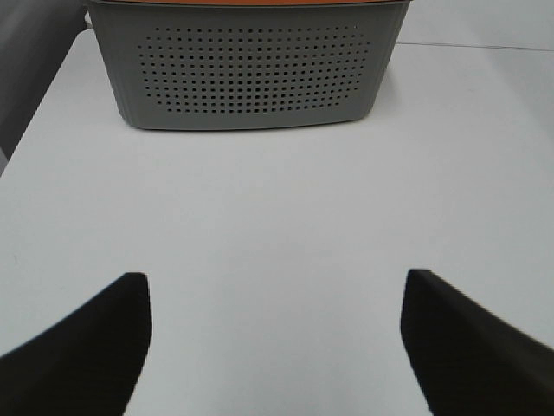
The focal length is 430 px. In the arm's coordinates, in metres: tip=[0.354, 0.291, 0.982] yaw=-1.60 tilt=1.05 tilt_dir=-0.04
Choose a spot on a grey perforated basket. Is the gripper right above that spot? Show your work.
Grey perforated basket: at (201, 67)
Spot straight below the gripper: below the image
Error right in the image: about -0.071 m
Error up in the image: about 0.343 m
Image right, in the arm's axes = (cos(yaw), sin(yaw)) = (cos(-1.60), sin(-1.60)) = (-0.029, -1.000)
Image up, in the arm's axes = (-sin(yaw), cos(yaw)) = (1.000, -0.029)
Move = error right * image right + error up * image up = -0.071 * (-0.029, -1.000) + 0.343 * (1.000, -0.029) = (0.345, 0.061) m
New position = tip + move = (0.354, 0.291) + (0.345, 0.061) = (0.699, 0.352) m
Distance to move = sqrt(0.345^2 + 0.061^2) = 0.350 m
Lined up (within 0.02 m)? 0.350 >= 0.02, so no
